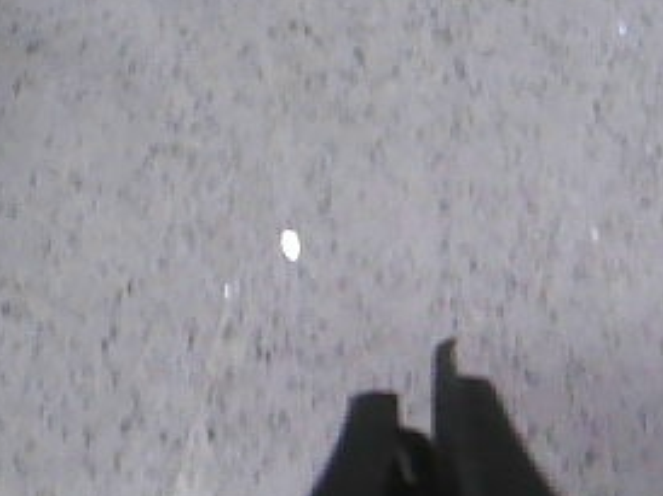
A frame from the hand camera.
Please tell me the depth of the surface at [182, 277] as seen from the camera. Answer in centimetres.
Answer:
It's about 32.7cm away.
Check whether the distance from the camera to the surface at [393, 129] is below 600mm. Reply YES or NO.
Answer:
YES
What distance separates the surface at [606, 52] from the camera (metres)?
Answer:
Estimated at 0.345m.
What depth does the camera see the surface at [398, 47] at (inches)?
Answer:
Close to 13.7in.
